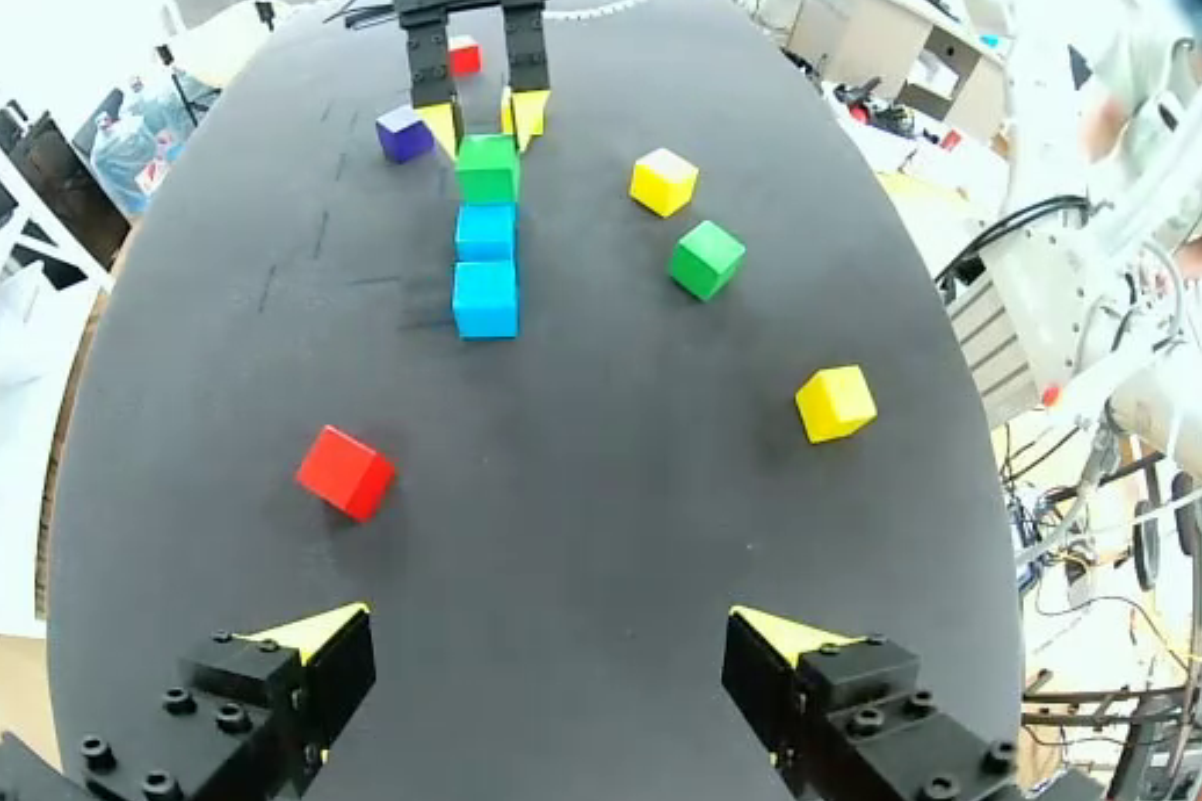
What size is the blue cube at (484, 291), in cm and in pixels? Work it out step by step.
Actual size ≈ 3.9 cm
Opposite edges: (484, 263), (484, 337)
Size in the image = 337 - 263 = 74 px
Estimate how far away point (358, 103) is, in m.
0.346
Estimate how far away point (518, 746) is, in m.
0.188
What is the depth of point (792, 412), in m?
0.247
